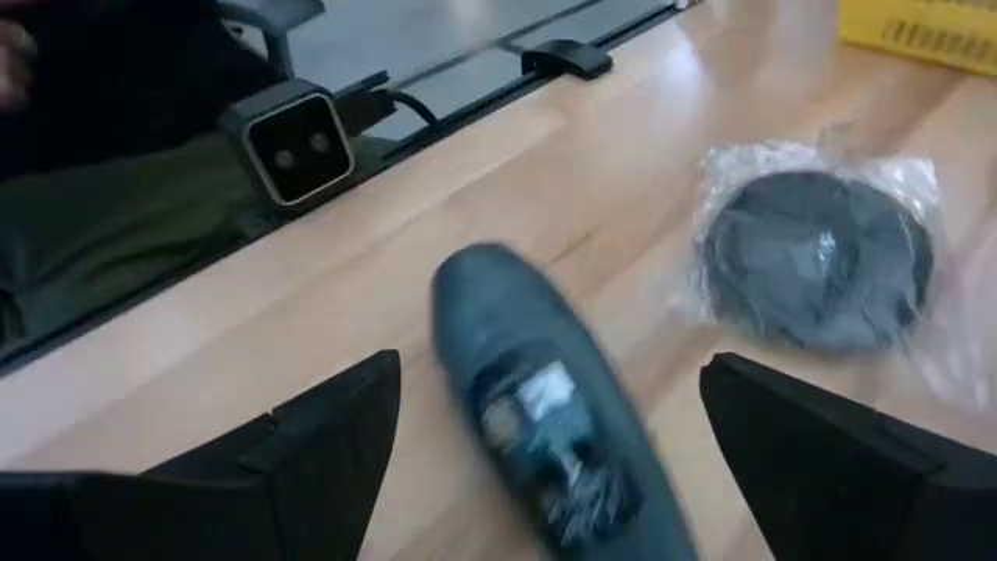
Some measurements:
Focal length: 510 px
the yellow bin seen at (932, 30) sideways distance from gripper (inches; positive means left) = -9
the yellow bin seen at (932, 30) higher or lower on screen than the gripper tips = higher
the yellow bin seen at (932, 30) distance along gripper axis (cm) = 23
